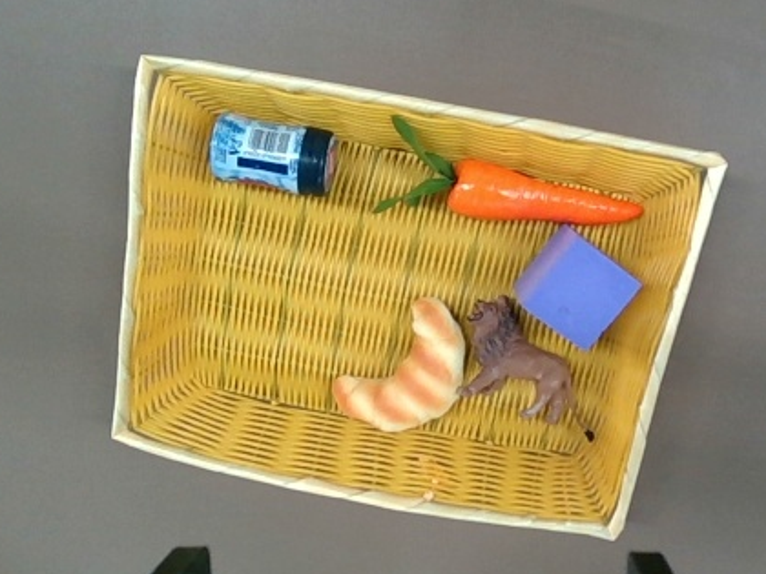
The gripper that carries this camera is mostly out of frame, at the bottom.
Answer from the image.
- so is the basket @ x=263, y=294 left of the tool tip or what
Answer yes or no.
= yes
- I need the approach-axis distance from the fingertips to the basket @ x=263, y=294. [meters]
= 0.397
